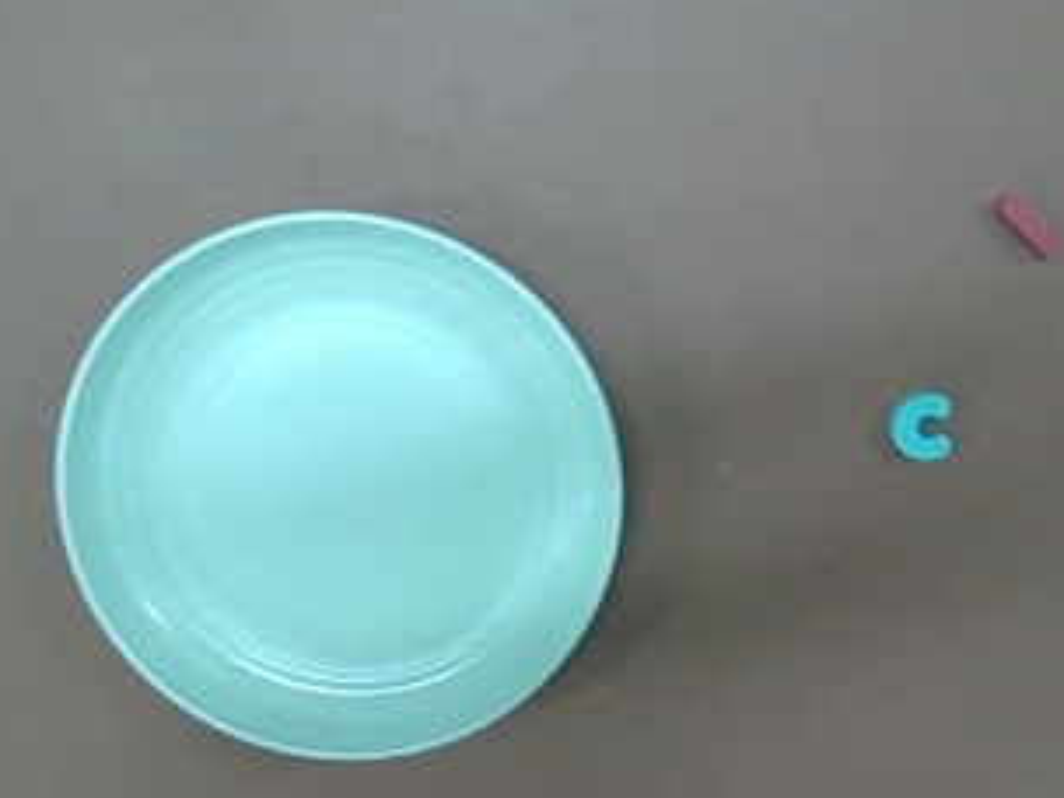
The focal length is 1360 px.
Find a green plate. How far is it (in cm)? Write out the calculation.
Pixel: (341, 474)
Opposite edges: (57, 486), (621, 486)
Size in pixels = 621 - 57 = 564 px
Actual size ≈ 19.7 cm
Distance = focal length * actual size / size in pixels = 1360 * 19.7 / 564 = 47.5 cm
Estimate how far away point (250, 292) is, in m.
0.47
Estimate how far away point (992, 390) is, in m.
0.50
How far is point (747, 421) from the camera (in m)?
0.50
